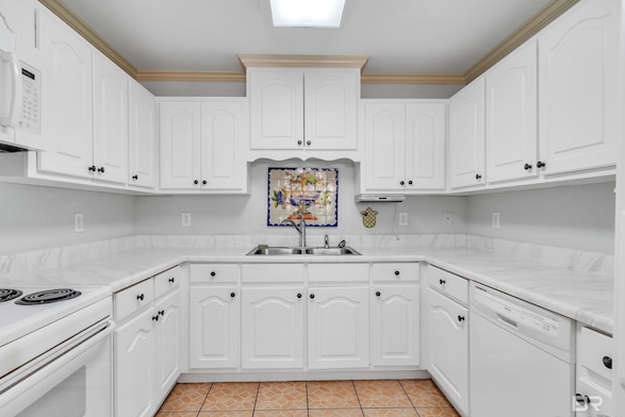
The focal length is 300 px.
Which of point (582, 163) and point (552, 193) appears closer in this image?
point (582, 163)

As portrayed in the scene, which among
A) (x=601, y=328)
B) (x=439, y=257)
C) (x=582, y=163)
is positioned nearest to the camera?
(x=601, y=328)

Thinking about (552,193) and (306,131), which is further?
(306,131)

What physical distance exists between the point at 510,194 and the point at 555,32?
110cm

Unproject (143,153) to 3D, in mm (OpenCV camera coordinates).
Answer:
(-1209, -389, 2127)

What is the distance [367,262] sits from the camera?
2.14 meters

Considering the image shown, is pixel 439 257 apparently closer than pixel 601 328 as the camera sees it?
No

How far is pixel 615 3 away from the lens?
1.18 m

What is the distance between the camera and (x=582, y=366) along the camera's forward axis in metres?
0.99

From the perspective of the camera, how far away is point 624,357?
0.72 meters

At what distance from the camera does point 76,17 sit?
1849mm

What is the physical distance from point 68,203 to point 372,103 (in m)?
2.22

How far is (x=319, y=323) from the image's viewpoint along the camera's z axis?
6.91 ft

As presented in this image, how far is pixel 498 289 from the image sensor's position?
1385mm

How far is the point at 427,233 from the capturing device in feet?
9.04

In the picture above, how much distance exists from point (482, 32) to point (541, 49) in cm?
73

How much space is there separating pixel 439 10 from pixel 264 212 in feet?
6.18

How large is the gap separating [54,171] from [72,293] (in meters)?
0.57

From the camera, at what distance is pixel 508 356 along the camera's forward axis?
4.28 feet

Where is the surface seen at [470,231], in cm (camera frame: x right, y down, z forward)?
(140, 21, 275)

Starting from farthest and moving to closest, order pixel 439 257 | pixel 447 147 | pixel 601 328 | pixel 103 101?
1. pixel 447 147
2. pixel 439 257
3. pixel 103 101
4. pixel 601 328

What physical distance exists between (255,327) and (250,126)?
1497mm

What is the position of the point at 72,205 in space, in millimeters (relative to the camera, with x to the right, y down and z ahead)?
(-1512, -15, 1859)
